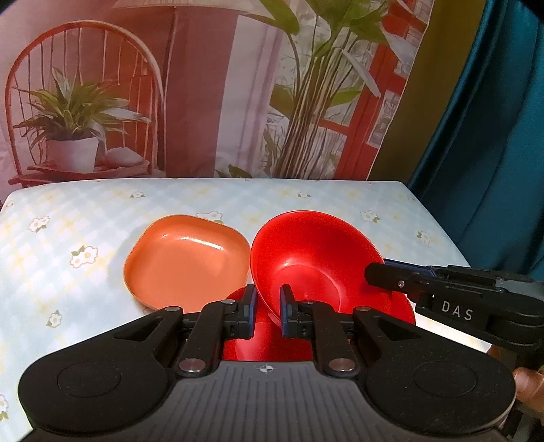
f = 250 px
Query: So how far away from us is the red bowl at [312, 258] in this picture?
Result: 8.9 inches
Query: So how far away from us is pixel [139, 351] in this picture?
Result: 2.4 inches
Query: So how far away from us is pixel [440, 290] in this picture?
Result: 4.7 inches
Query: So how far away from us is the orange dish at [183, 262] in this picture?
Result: 12.7 inches
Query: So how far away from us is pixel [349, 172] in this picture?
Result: 24.2 inches
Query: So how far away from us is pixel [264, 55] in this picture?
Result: 15.4 inches
